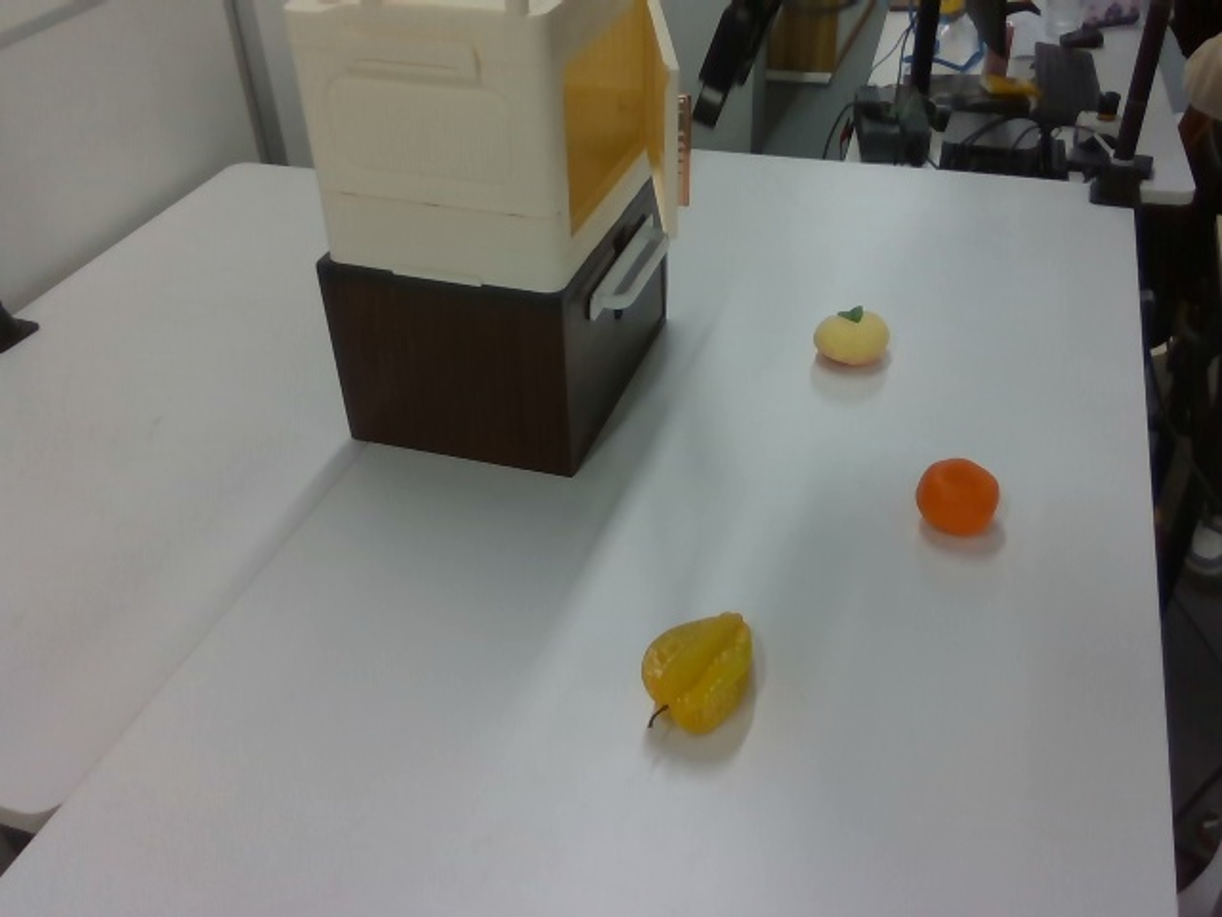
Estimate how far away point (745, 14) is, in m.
0.904
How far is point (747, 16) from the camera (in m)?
0.902
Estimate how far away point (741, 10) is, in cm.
90.8
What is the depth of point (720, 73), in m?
0.927
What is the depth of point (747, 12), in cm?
90.9
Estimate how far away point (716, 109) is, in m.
0.965
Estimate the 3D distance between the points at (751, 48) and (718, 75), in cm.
4.0
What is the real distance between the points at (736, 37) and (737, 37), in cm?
0.3
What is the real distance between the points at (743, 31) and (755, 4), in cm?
3.2
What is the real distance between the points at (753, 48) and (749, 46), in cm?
0.3
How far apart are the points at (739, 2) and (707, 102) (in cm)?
8.1
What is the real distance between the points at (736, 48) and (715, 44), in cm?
1.7
